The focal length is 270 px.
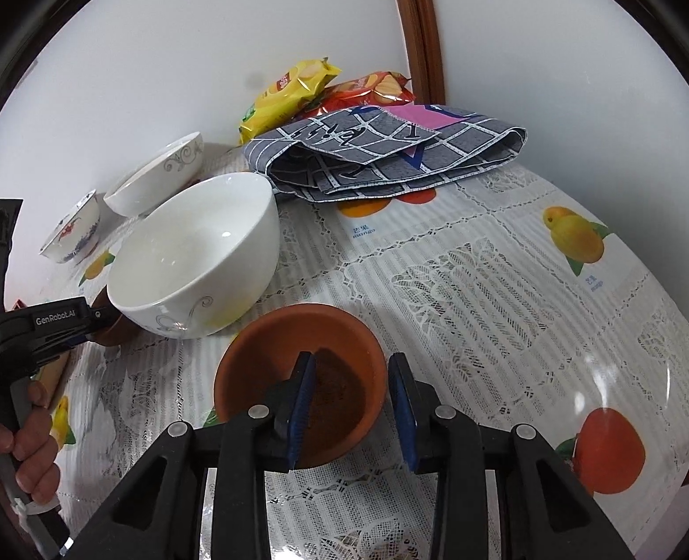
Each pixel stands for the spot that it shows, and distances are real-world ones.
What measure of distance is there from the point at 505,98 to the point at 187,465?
521 mm

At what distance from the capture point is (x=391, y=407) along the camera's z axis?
0.110m

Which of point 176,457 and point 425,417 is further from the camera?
point 425,417

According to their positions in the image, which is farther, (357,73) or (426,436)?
(357,73)

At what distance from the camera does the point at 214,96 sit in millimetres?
376

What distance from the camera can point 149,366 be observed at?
5.82 inches

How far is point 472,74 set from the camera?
0.341 meters

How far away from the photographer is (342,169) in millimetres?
217

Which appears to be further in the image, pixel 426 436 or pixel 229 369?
pixel 229 369

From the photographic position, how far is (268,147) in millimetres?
190

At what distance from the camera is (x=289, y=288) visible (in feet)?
0.556

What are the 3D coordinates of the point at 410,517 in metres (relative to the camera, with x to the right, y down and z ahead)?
(0.025, 0.093, 0.074)

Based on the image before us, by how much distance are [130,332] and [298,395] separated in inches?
6.74

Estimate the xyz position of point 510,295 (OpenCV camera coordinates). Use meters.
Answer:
(0.094, 0.008, 0.134)

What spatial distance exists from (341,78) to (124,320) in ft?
1.738

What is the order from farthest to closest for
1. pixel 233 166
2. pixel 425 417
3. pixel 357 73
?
pixel 357 73 > pixel 233 166 > pixel 425 417

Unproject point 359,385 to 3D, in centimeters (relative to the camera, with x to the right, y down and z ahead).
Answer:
(0.6, 4.4, 10.8)

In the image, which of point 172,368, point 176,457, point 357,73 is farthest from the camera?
point 357,73

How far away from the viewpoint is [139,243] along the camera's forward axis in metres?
0.156

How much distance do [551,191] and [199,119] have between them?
551mm

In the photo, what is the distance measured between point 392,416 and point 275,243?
0.105 m

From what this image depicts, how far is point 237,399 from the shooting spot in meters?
0.103

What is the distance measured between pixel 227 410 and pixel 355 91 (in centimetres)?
40.4
